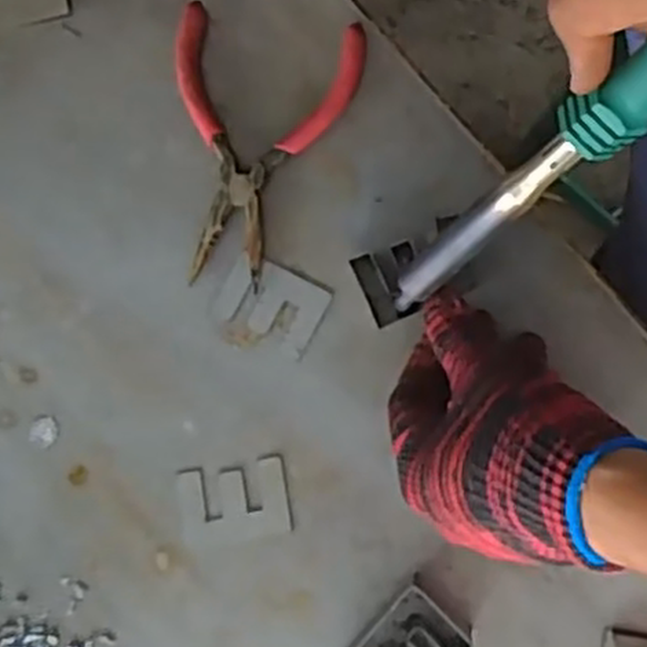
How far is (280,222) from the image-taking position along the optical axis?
483 millimetres

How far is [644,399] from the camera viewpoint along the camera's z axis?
45.7cm

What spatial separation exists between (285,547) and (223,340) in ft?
0.350

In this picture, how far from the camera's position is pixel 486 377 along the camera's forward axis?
40.6 centimetres

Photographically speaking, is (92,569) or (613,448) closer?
(613,448)

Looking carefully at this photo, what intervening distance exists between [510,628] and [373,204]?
221 mm

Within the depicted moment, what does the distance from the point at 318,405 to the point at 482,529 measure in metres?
0.117

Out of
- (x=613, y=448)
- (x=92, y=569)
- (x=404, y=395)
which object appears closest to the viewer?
(x=613, y=448)

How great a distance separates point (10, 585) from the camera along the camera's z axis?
1.626 feet

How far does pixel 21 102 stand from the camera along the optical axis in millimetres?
508

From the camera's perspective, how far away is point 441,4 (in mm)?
1246

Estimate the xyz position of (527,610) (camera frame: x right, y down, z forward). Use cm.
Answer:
(10.2, 14.0, 46.7)

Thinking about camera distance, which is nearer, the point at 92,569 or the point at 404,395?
the point at 404,395

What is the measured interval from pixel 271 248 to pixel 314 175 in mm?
44

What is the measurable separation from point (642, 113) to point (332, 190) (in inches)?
7.62

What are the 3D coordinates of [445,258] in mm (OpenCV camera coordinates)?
(55, -30, 413)

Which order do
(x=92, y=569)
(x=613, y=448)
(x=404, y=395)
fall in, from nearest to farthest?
1. (x=613, y=448)
2. (x=404, y=395)
3. (x=92, y=569)

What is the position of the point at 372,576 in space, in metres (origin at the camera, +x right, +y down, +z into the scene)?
(0.025, 0.122, 0.472)

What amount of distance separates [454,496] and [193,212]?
0.660 feet

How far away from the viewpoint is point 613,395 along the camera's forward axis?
18.06 inches

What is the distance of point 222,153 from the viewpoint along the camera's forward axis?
0.483 m

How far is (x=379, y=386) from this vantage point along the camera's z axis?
1.555 feet

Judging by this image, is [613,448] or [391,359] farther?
[391,359]
